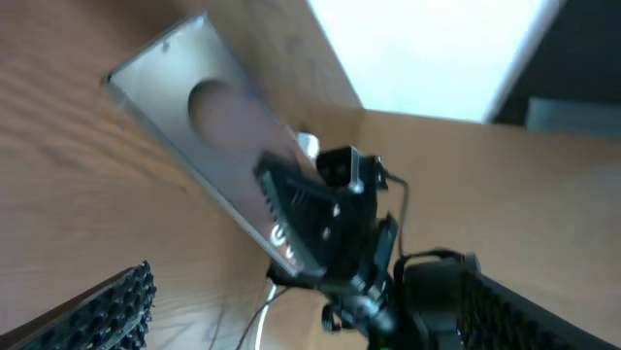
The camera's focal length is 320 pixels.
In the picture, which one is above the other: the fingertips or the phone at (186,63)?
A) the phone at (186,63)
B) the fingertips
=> A
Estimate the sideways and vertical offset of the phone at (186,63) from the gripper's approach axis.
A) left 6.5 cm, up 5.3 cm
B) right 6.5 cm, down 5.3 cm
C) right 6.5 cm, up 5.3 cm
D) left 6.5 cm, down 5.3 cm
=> A
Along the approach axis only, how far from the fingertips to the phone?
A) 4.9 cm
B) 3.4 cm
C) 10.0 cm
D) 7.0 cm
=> C
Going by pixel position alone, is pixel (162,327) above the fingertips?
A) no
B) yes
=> A
